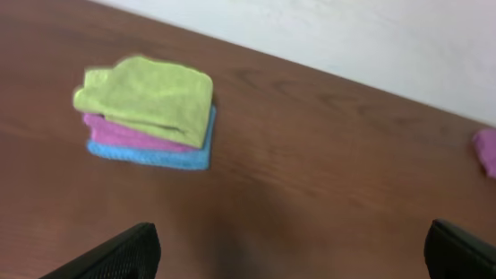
Operator: What forward advance puts the fingertips level with the green cloth at pixel column 150, row 95, in cm?
Robot: roughly 29.7cm
Operator: How far left or right of the fingertips is the green cloth at pixel column 150, row 95, in cm?
Robot: 18.2cm left
